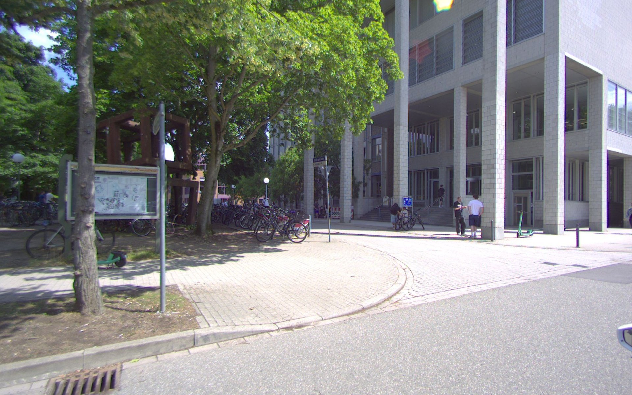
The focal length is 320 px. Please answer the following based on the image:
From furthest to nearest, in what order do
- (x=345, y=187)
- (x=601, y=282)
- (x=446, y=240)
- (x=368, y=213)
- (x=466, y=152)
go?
(x=368, y=213) > (x=466, y=152) > (x=345, y=187) > (x=446, y=240) > (x=601, y=282)

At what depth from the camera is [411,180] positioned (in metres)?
31.8

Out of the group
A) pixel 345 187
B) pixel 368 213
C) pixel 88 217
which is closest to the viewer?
pixel 88 217

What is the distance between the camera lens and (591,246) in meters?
11.6

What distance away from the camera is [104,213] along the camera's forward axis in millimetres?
7541

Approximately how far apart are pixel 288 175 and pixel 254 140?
17.7 m

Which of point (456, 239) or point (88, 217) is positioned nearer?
point (88, 217)

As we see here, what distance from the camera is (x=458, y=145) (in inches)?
837

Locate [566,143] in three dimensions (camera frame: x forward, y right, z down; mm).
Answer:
(20683, 15794, -3453)

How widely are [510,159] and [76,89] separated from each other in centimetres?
2653

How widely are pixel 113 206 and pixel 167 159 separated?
19.7 ft

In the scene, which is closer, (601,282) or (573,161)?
(601,282)

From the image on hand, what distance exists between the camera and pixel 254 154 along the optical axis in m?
19.4

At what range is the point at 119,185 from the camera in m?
7.70

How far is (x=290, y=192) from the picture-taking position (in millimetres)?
34699

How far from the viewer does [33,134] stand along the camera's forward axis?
30284 mm

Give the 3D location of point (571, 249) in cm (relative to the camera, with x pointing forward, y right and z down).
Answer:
(1117, 872, 165)

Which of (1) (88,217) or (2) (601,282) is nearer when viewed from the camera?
(1) (88,217)

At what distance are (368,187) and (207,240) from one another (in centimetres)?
2977

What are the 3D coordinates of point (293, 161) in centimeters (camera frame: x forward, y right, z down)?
(3369, -261, -379)

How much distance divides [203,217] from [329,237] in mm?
4614

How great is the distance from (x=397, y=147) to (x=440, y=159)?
1209 centimetres

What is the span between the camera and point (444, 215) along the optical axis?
76.2 ft
